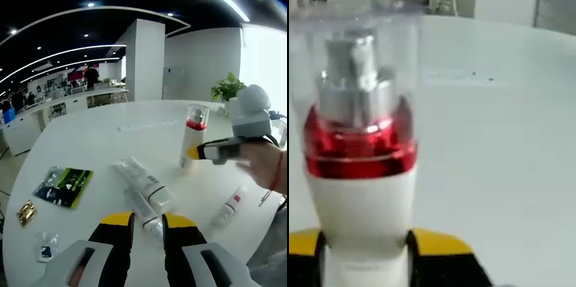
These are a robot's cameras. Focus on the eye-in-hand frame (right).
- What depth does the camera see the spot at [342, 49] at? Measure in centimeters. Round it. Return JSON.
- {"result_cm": 6}
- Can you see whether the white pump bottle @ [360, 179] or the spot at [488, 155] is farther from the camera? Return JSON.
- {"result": "spot at [488, 155]"}
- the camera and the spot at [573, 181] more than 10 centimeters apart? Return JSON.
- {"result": true}
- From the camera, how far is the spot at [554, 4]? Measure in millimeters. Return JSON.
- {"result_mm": 2523}
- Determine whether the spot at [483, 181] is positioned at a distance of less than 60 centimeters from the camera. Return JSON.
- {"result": true}
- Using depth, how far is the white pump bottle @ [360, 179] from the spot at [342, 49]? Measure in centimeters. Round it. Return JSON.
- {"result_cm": 4}
